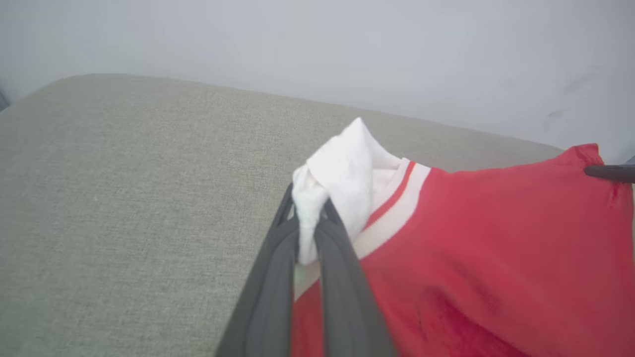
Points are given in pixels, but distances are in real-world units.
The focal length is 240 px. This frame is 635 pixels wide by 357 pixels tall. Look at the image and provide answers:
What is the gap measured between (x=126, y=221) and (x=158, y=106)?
0.609 feet

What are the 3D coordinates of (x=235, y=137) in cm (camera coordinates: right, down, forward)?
(-9.9, -4.1, 30.1)

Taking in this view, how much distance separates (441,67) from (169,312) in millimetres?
651

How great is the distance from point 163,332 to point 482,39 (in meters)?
0.71

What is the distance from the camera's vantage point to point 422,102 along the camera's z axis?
0.61 metres

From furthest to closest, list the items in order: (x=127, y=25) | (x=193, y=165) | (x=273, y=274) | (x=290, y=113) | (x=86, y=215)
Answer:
(x=127, y=25)
(x=290, y=113)
(x=193, y=165)
(x=86, y=215)
(x=273, y=274)

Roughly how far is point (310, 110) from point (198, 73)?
32.3 centimetres

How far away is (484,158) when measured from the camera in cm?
38.6

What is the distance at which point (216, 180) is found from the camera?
9.69 inches

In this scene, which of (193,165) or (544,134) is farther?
(544,134)

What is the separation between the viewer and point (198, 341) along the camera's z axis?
0.16 m

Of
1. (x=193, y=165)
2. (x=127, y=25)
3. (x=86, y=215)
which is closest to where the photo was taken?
(x=86, y=215)

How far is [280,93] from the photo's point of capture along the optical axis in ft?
1.92

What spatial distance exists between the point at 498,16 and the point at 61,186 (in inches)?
29.54

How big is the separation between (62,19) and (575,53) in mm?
1134

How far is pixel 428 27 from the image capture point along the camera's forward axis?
494 mm

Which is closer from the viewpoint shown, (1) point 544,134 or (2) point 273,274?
(2) point 273,274

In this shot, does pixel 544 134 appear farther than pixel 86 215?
Yes

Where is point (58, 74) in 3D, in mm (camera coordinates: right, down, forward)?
(-592, -222, 525)

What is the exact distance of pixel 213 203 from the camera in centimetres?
22.6

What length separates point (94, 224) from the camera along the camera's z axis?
192mm

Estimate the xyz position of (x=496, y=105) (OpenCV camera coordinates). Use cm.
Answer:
(48.5, -17.2, 62.8)

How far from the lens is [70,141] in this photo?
9.84 inches
